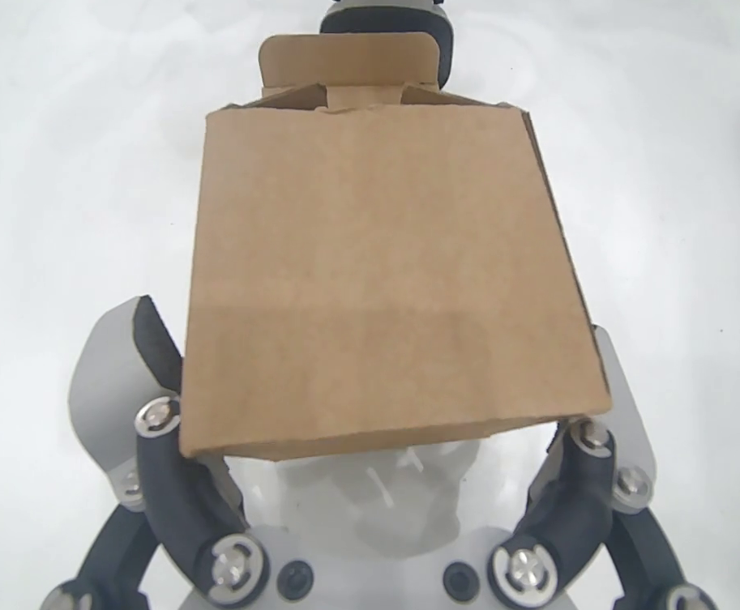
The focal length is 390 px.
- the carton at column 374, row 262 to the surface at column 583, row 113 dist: 7.8 in
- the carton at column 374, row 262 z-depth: 3.2 in
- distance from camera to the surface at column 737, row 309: 6.8 in
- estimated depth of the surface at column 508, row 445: 5.9 in
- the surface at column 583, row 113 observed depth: 8.2 in
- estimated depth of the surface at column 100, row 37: 8.3 in
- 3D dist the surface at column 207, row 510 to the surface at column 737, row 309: 9.1 in
